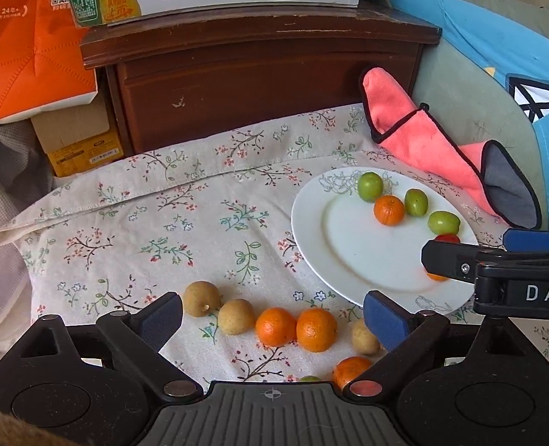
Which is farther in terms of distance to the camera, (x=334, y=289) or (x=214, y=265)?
(x=214, y=265)

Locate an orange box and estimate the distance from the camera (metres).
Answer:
[31,32], 0.273 metres

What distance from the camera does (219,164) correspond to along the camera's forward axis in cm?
36.3

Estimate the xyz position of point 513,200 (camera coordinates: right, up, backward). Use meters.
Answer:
(0.331, 0.030, -0.349)

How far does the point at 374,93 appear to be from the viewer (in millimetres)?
403

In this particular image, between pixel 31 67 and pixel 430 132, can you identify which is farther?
pixel 430 132

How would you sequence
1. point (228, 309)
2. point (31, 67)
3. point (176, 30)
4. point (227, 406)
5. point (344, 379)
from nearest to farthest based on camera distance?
point (227, 406)
point (344, 379)
point (228, 309)
point (176, 30)
point (31, 67)

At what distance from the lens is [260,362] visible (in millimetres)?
221

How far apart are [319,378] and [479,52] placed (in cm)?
45.7

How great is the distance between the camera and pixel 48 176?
44.9cm

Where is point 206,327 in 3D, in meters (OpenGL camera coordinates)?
(-0.053, -0.083, -0.239)

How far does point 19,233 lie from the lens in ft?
0.924

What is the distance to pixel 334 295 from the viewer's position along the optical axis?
0.859 feet

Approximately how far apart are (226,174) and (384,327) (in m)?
0.296

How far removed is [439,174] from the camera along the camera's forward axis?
0.396 meters

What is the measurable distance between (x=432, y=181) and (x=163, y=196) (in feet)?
1.132

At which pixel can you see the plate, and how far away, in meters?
[359,257], 0.286 meters

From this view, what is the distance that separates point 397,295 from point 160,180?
27.2 centimetres

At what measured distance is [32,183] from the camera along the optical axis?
0.422 meters
